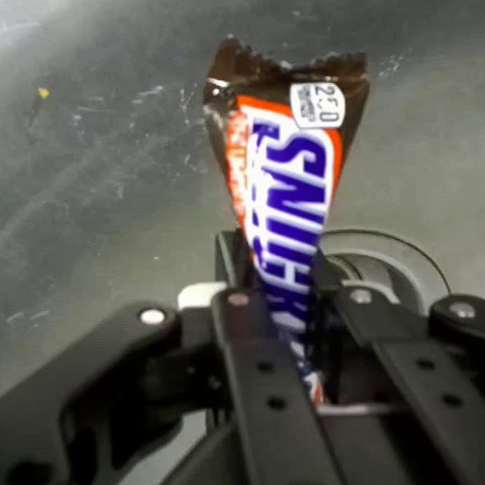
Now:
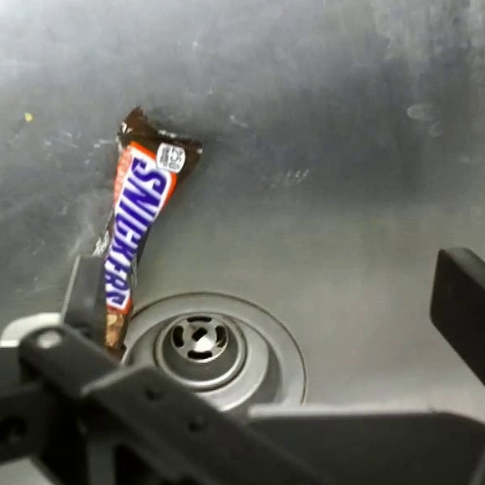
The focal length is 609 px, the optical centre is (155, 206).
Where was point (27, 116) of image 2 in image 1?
[42, 92]
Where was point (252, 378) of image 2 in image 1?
hidden
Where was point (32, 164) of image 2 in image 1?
[66, 149]
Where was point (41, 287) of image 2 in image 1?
[120, 289]
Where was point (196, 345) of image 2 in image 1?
hidden
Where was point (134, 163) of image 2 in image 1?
moved
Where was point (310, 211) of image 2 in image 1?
[417, 101]
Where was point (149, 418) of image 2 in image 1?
on the gripper
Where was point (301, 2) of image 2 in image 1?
out of view
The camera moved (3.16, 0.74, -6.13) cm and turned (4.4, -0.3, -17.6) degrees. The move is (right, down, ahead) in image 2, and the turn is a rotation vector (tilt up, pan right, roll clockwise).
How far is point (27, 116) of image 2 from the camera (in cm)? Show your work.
Same point in image 1: (42, 92)
Lens distortion: small
With the camera's turn undone = (42, 92) rotated by (-4.4, 0.3, 17.6) degrees = (79, 111)
Disparity in x = 79 − 27 = 52 px
Pixels from centre = 79 − 155 = -76 px
Depth = (focal length × move right − pixels from centre × move ahead) ÷ disparity = (609 × 3.16 − (-76) × (-6.13)) ÷ 52 = (1924.44 − 465.88) ÷ 52 = 1458.56 ÷ 52 = 28.0 cm
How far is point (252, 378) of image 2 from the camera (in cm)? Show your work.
Same point in image 1: hidden, so can't triangulate
Depth ≈ 33.7 cm
